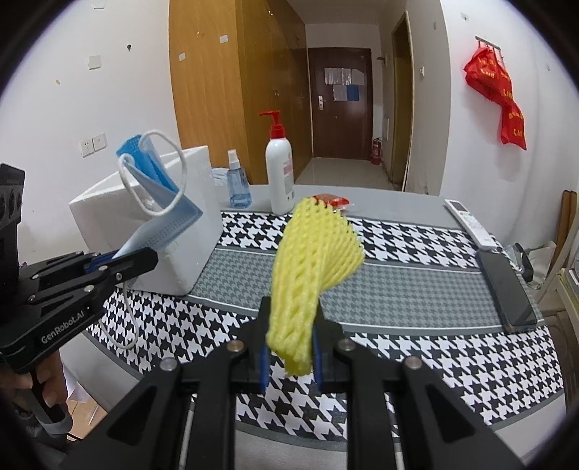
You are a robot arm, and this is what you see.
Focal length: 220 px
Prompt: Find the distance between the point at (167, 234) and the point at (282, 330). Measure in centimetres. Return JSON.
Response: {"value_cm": 12.9}

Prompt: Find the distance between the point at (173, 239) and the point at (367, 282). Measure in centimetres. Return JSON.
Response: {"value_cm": 22.8}

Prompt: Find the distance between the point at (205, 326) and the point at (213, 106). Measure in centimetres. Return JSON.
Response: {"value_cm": 152.7}

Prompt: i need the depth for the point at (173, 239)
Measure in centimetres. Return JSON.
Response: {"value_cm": 16.4}

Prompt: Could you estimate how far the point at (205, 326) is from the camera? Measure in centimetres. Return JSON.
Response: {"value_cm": 23.2}

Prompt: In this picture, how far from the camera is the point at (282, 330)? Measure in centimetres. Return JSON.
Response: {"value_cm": 8.6}

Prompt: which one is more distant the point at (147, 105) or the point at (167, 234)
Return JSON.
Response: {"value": "point at (147, 105)"}

